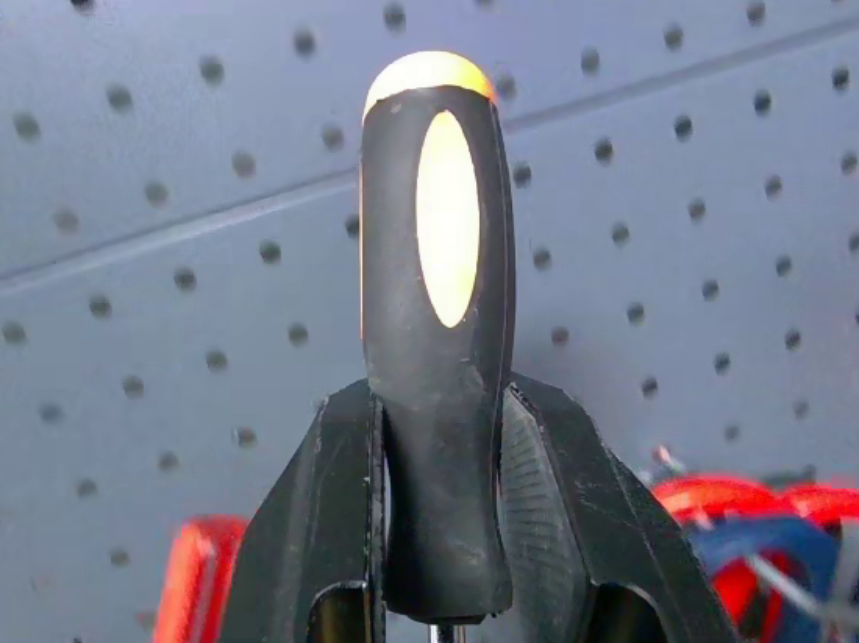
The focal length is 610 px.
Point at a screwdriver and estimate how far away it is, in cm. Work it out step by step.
Pixel: (439, 339)
Edge pixels: (369, 383), (508, 381)
Size in the image = √((508 − 369)² + (383 − 381)²) = 139 px
Actual size ≈ 2.1 cm
Distance = focal length × actual size / size in the image = 610 × 2.1 / 139 = 9.2 cm
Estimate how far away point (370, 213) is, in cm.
9.6
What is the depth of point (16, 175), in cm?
17.5
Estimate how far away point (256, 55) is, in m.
0.174
